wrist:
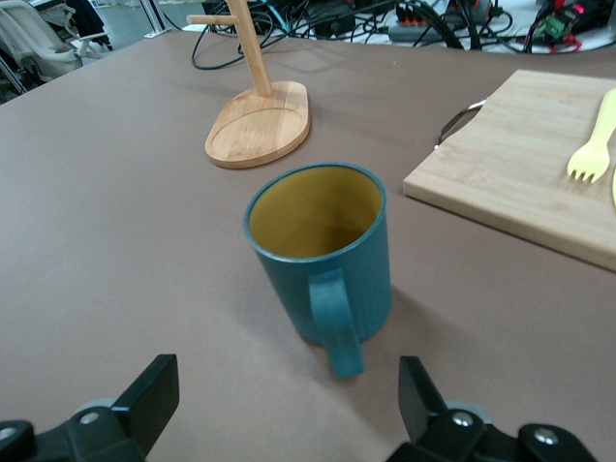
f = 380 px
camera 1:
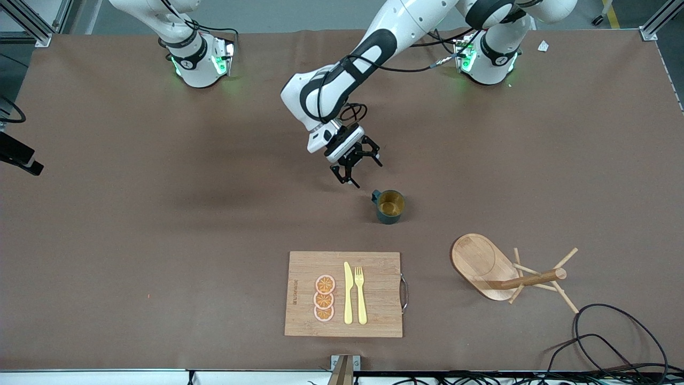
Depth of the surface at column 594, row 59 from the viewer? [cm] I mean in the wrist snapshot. 44.3 cm
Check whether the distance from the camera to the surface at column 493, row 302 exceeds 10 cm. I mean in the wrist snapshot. Yes
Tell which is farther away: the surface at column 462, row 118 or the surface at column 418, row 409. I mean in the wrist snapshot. The surface at column 462, row 118
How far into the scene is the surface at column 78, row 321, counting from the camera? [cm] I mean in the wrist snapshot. 32.6 cm
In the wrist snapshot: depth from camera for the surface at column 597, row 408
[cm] 19.5 cm
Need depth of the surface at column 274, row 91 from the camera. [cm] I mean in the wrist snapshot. 56.4 cm
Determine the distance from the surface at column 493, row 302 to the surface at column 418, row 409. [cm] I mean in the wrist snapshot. 16.1 cm
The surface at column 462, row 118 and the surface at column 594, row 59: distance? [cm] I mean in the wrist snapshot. 18.9 cm
